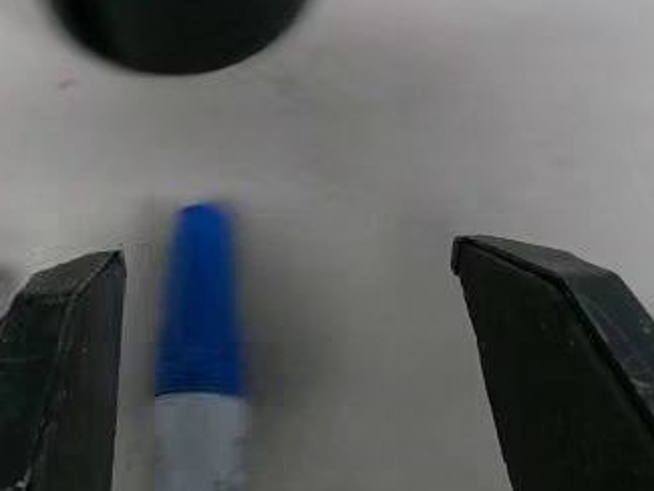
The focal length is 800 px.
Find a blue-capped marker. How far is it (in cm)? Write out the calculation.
Location: (204, 413)
Edge pixels: (155, 406), (246, 406)
Size in the image = 246 − 155 = 91 px
True size ≈ 1.4 cm
Depth = focal length × true size / size in the image = 800 × 1.4 / 91 = 12.3 cm
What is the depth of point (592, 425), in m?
0.07
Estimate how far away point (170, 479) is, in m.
0.12
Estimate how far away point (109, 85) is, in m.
0.16
